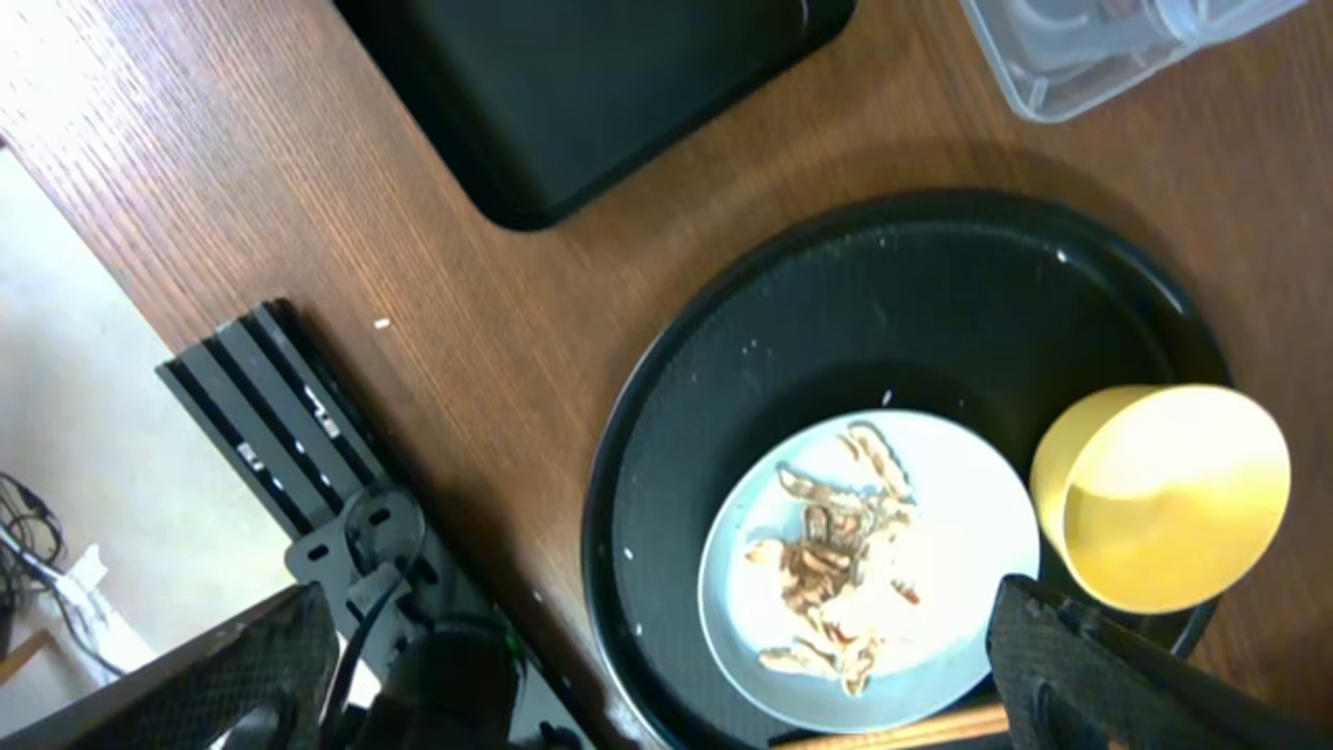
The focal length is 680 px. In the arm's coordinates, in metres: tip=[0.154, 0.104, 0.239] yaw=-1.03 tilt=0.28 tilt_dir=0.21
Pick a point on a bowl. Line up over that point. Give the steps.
Bowl: at (969, 492)
Spot straight below the gripper: (621, 346)
Error right in the picture ≈ 0.191 m
Error up in the picture ≈ -0.081 m
Picture right, in the arm's axes = (cos(yaw), sin(yaw)) = (cos(-1.03), sin(-1.03)) = (0.515, -0.857)
Picture up, in the arm's axes = (-sin(yaw), cos(yaw)) = (0.857, 0.515)
Move = error right * picture right + error up * picture up = 0.191 * (0.515, -0.857) + (-0.081) * (0.857, 0.515) = (0.029, -0.205) m
Target = tip + move = (0.154, 0.104) + (0.029, -0.205) = (0.183, -0.101) m
Length of the move = sqrt(0.029^2 + (-0.205)^2) = 0.207 m
Already lined up (within 0.02 m)? 0.207 >= 0.02, so no
